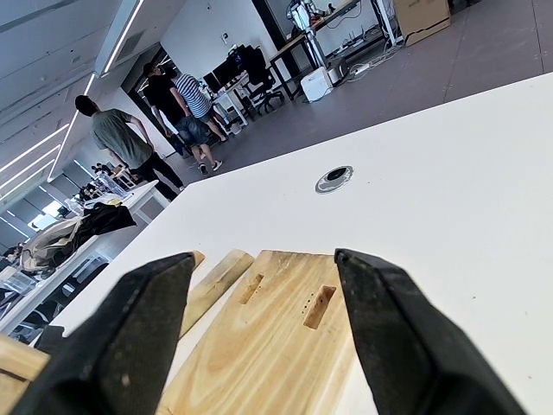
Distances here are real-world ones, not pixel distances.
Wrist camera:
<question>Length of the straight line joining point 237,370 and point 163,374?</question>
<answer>They're about 5.7 in apart.</answer>
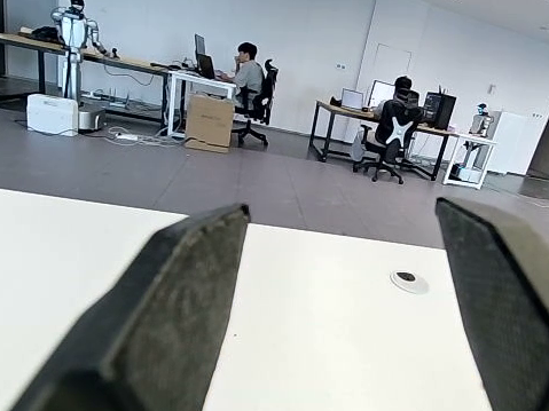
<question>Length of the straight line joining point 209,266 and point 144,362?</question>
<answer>They're about 0.9 in apart.</answer>
